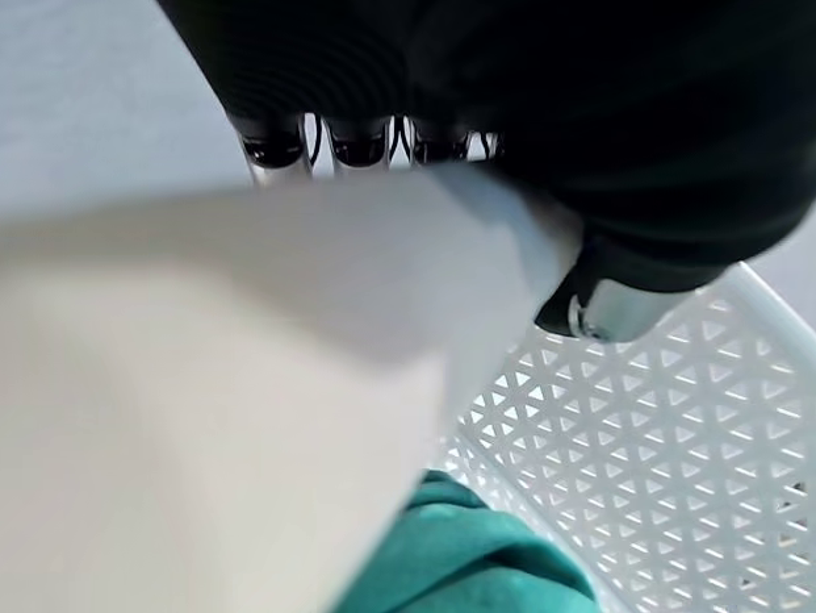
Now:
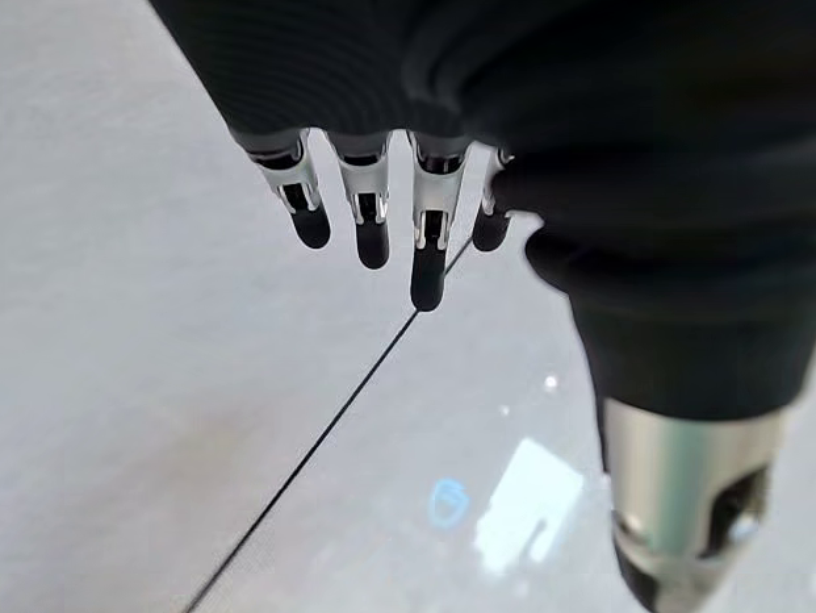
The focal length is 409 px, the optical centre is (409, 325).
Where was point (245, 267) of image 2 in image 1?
hidden
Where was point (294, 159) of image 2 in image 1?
on the gripper
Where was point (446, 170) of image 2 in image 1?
on the gripper
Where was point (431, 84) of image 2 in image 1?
on the gripper
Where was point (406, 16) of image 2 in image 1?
on the gripper
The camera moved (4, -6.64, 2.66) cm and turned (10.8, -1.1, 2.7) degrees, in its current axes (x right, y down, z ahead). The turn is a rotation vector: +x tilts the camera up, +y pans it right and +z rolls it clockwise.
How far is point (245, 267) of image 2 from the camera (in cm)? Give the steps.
In image 1: hidden, so can't triangulate
Depth ≈ 53.4 cm
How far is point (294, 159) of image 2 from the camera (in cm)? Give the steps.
In image 1: it moves with the camera, so can't triangulate
Depth ≈ 13.2 cm
